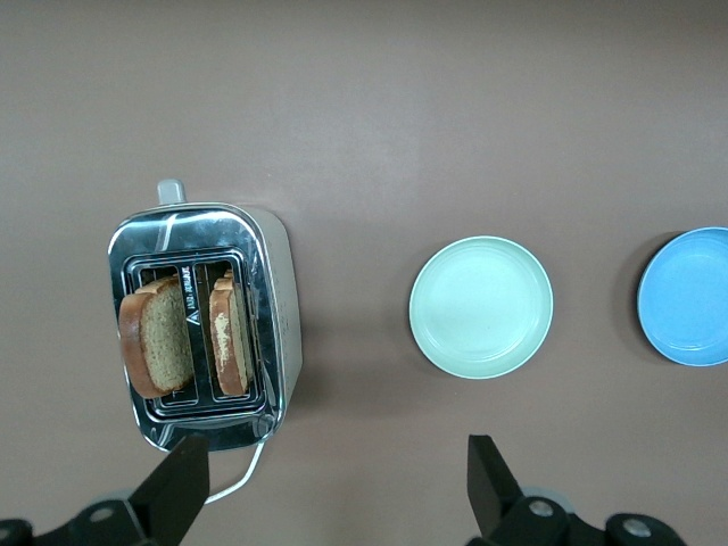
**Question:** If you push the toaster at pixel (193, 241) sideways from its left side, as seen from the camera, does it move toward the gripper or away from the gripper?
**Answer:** toward the gripper

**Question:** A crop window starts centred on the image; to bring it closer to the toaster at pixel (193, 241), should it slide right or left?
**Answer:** left

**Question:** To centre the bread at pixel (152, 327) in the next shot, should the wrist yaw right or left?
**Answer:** left

